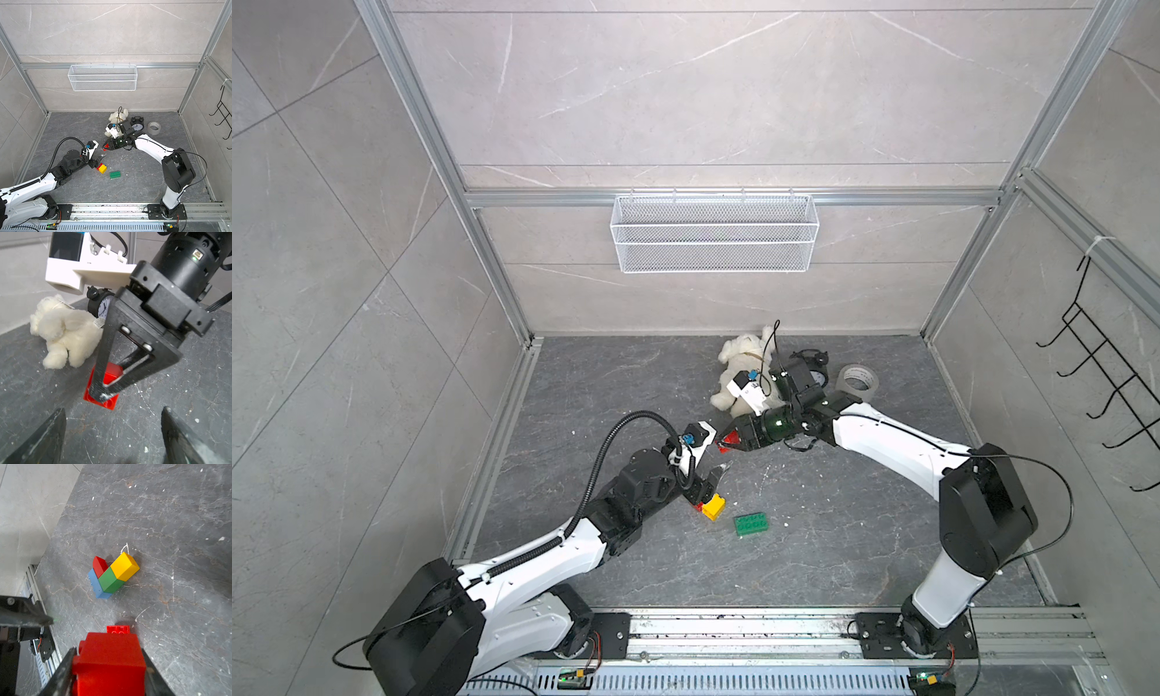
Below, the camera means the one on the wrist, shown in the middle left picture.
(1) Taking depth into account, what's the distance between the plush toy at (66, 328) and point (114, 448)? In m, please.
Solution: 0.232 meters.
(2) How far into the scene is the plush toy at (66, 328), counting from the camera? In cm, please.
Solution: 28.2 centimeters.
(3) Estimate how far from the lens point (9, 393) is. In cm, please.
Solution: 28.7 centimeters.
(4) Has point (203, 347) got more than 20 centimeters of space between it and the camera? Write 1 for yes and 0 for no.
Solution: 1
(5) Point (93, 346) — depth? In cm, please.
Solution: 33.8 centimeters.
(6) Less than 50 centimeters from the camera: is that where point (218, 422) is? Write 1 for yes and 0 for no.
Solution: 1
